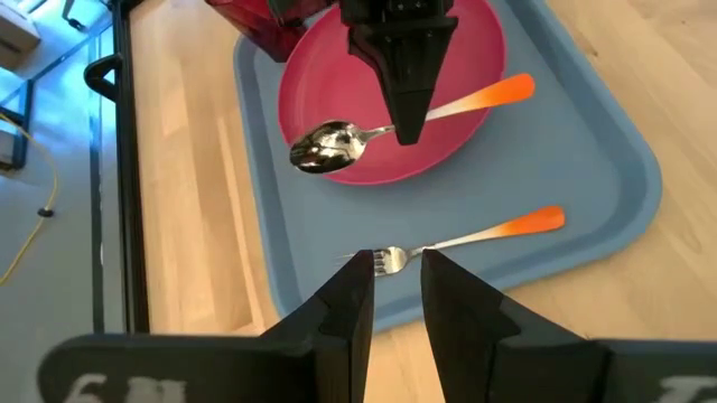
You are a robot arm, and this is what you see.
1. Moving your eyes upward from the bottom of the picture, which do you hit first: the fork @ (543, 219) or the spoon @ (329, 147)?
The fork.
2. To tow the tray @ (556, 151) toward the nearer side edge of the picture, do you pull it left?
No.
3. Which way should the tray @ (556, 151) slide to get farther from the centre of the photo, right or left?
Right.
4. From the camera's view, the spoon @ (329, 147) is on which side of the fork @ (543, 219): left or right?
Left.
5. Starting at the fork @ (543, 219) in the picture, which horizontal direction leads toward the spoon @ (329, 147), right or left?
Left.
